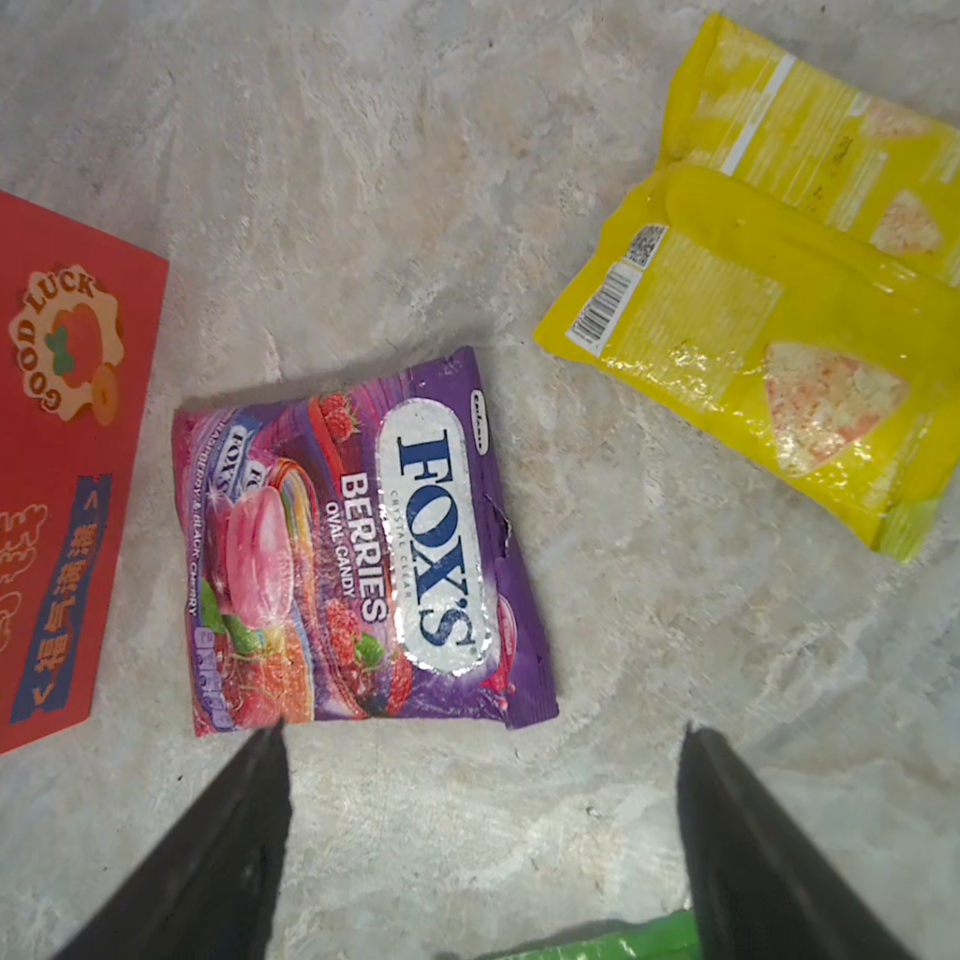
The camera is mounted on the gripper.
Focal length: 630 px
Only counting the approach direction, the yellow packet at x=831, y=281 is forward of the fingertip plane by 134 mm.
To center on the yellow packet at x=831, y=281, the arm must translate right.
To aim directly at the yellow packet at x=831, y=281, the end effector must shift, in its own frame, up.
